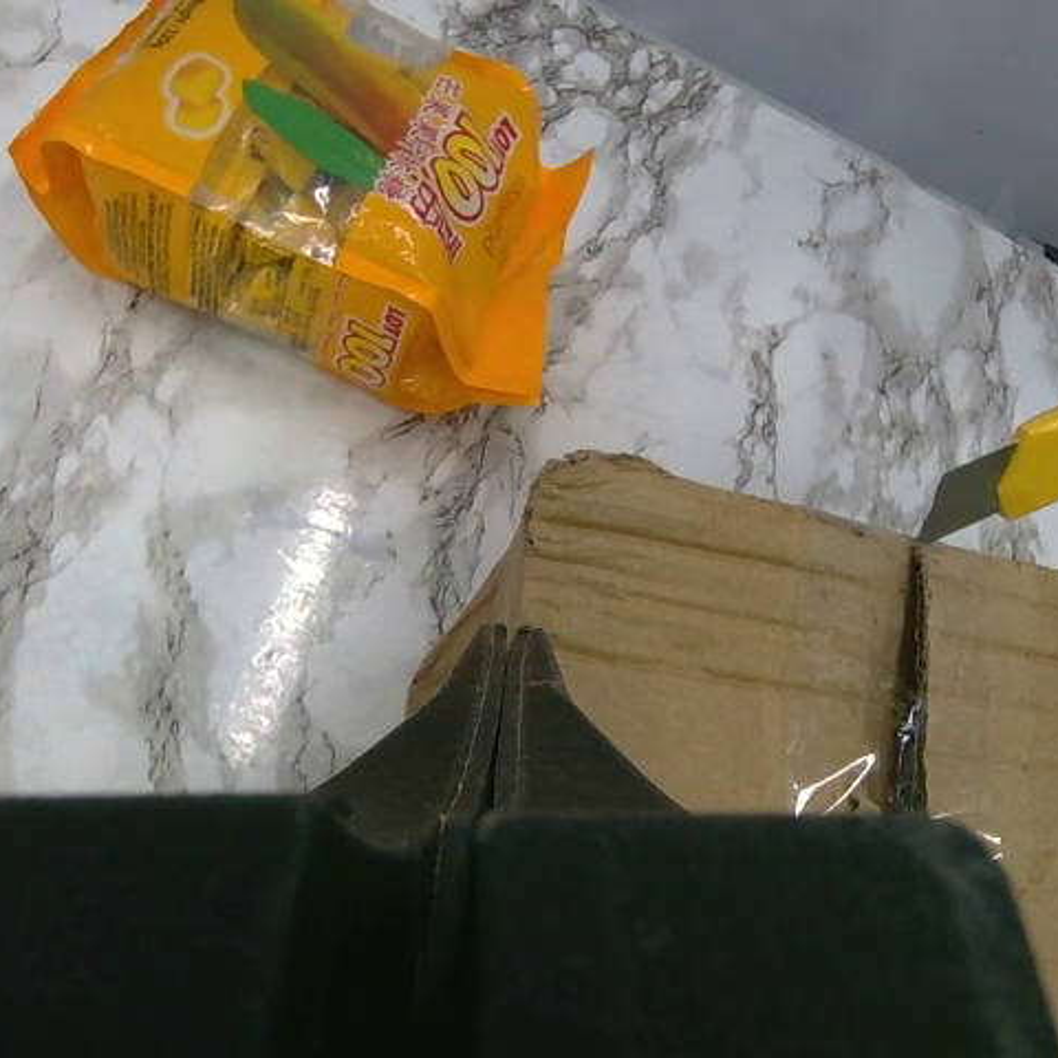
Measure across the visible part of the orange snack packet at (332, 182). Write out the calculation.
True size ~ 17.7 cm
Edges: (80, 70), (548, 278)
Size in pixels = sqrt((548 - 80)**2 + (278 - 70)**2) = 512 px
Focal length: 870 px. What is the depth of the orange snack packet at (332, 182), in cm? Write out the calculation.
Distance = focal length * true size / size in pixels = 870 * 17.7 / 512 = 30.1 cm
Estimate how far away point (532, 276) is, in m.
0.335
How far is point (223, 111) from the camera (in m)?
0.285
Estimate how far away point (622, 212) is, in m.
0.432
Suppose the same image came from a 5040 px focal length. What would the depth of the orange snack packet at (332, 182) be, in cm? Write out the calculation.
Distance = focal length * true size / size in pixels = 5040 * 17.7 / 512 = 174.2 cm
